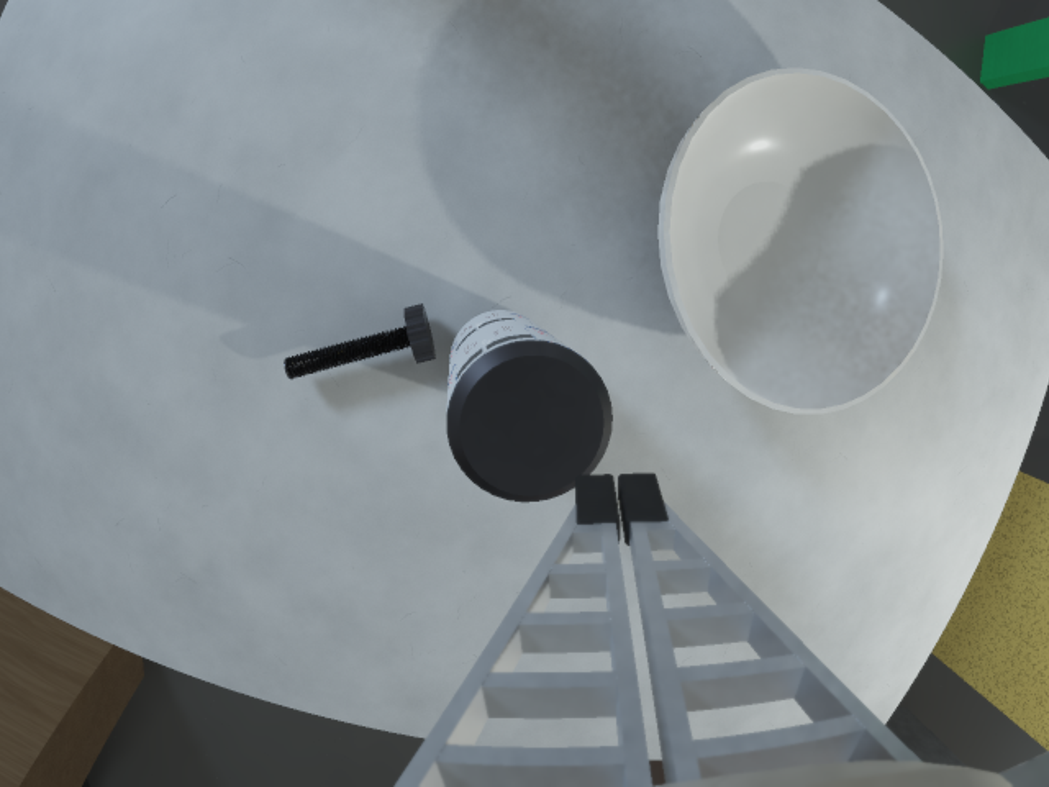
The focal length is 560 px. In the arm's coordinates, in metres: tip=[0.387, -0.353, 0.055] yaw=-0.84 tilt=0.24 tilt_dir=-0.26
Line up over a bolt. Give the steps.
Bolt: at (369, 346)
Going straight down, the gripper lands at: (579, 437)
Offset right in the image ≈ -0.080 m
Offset up in the image ≈ 0.017 m
Image right, in the arm's axes = (cos(yaw), sin(yaw)) = (cos(-0.84), sin(-0.84)) = (0.667, -0.745)
Image up, in the arm's axes = (-sin(yaw), cos(yaw)) = (0.745, 0.667)
Move = offset right × image right + offset up × image up = -0.080 × (0.667, -0.745) + 0.017 × (0.745, 0.667) = (-0.041, 0.071) m
Goal = tip + move = (0.387, -0.353) + (-0.041, 0.071) = (0.346, -0.282) m
Length of the move = √((-0.041)² + 0.071²) = 0.082 m
Lined up to begin with (within 0.02 m)? 0.082 ≥ 0.02, so no
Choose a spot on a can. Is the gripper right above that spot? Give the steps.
Can: at (523, 409)
Going straight down, the gripper lands at: (579, 437)
Offset right in the image ≈ -0.016 m
Offset up in the image ≈ 0.010 m
Image right, in the arm's axes = (cos(yaw), sin(yaw)) = (cos(-0.84), sin(-0.84)) = (0.667, -0.745)
Image up, in the arm's axes = (-sin(yaw), cos(yaw)) = (0.745, 0.667)
Move = offset right × image right + offset up × image up = -0.016 × (0.667, -0.745) + 0.010 × (0.745, 0.667) = (-0.003, 0.019) m
Goal = tip + move = (0.387, -0.353) + (-0.003, 0.019) = (0.384, -0.334) m
Length of the move = √((-0.003)² + 0.019²) = 0.019 m
Lined up (within 0.02 m)? 0.019 < 0.02, so yes
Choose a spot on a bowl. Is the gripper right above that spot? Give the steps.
Bowl: at (800, 240)
Going straight down, the gripper lands at: (579, 437)
Offset right in the image ≈ 0.168 m
Offset up in the image ≈ 0.071 m
Image right, in the arm's axes = (cos(yaw), sin(yaw)) = (cos(-0.84), sin(-0.84)) = (0.667, -0.745)
Image up, in the arm's axes = (-sin(yaw), cos(yaw)) = (0.745, 0.667)
Move = offset right × image right + offset up × image up = 0.168 × (0.667, -0.745) + 0.071 × (0.745, 0.667) = (0.165, -0.078) m
Goal = tip + move = (0.387, -0.353) + (0.165, -0.078) = (0.552, -0.431) m
Length of the move = √(0.165² + (-0.078)²) = 0.183 m
Lined up (within 0.02 m)? 0.183 ≥ 0.02, so no
